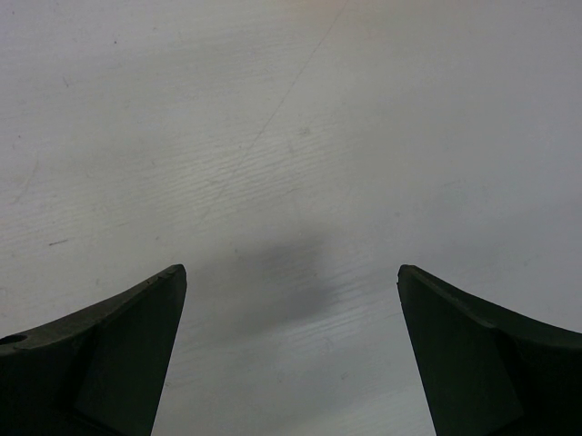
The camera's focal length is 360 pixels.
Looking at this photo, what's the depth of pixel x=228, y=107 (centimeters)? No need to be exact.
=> 20 cm
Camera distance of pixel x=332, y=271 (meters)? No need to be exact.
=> 0.21 m
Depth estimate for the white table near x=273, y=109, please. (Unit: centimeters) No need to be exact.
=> 21 cm
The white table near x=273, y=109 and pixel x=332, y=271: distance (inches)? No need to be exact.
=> 4 in
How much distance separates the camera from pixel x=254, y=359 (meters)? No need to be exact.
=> 0.21 m
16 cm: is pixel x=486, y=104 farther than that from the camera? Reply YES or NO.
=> YES
